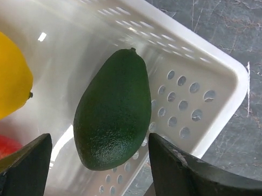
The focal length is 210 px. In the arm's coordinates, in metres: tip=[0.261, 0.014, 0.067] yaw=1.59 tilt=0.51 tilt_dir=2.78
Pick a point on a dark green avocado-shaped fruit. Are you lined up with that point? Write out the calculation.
Dark green avocado-shaped fruit: at (112, 112)
Going straight down, the gripper lands at: (98, 136)
Error right in the picture: about 0.009 m
Error up in the picture: about 0.017 m
Picture right, in the arm's axes = (cos(yaw), sin(yaw)) = (cos(1.59), sin(1.59)) = (-0.019, 1.000)
Picture up, in the arm's axes = (-sin(yaw), cos(yaw)) = (-1.000, -0.019)
Move = error right * picture right + error up * picture up = 0.009 * (-0.019, 1.000) + 0.017 * (-1.000, -0.019) = (-0.017, 0.009) m
Target = tip + move = (0.261, 0.014) + (-0.017, 0.009) = (0.244, 0.023) m
Distance to move = sqrt((-0.017)^2 + 0.009^2) = 0.019 m
Lined up (within 0.02 m)? 0.019 < 0.02, so yes
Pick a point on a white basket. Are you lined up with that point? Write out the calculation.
White basket: at (207, 72)
Going straight down, the gripper lands at: (98, 136)
Error right in the picture: about 0.073 m
Error up in the picture: about 0.044 m
Picture right, in the arm's axes = (cos(yaw), sin(yaw)) = (cos(1.59), sin(1.59)) = (-0.019, 1.000)
Picture up, in the arm's axes = (-sin(yaw), cos(yaw)) = (-1.000, -0.019)
Move = error right * picture right + error up * picture up = 0.073 * (-0.019, 1.000) + 0.044 * (-1.000, -0.019) = (-0.045, 0.072) m
Target = tip + move = (0.261, 0.014) + (-0.045, 0.072) = (0.216, 0.086) m
Distance to move = sqrt((-0.045)^2 + 0.072^2) = 0.085 m
Lined up (within 0.02 m)? 0.085 >= 0.02, so no
